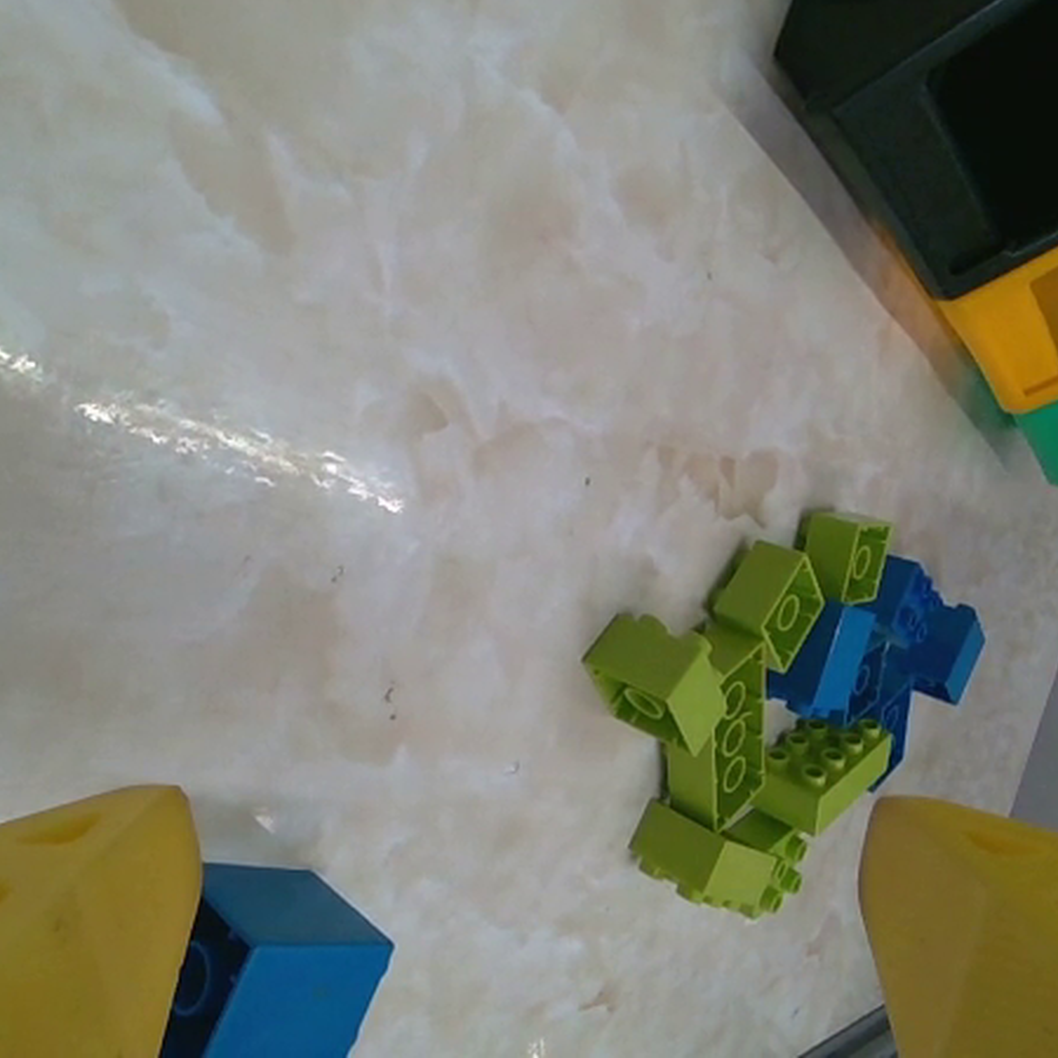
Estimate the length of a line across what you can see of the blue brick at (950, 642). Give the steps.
True size: about 4.5 cm
Edges: (926, 692), (968, 608)
Size in the image = sqrt((968 - 926)^2 + (692 - 608)^2) = 94 px
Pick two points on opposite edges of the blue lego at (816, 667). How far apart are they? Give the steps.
True size: about 4.1 cm
Edges: (799, 714), (840, 606)
Size in the image = sqrt((840 - 799)^2 + (714 - 606)^2) = 116 px
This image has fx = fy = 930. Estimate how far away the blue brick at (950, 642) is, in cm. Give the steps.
Depth = focal length * true size / size in the image = 930 * 4.5 / 94 = 44.5 cm
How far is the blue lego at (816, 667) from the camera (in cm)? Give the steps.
Depth = focal length * true size / size in the image = 930 * 4.1 / 116 = 32.9 cm
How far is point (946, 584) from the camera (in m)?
0.497
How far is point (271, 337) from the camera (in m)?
0.176
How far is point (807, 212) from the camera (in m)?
0.306
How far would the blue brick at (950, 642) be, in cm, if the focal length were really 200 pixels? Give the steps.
Depth = focal length * true size / size in the image = 200 * 4.5 / 94 = 9.6 cm
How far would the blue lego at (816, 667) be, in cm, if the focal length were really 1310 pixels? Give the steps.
Depth = focal length * true size / size in the image = 1310 * 4.1 / 116 = 46.3 cm
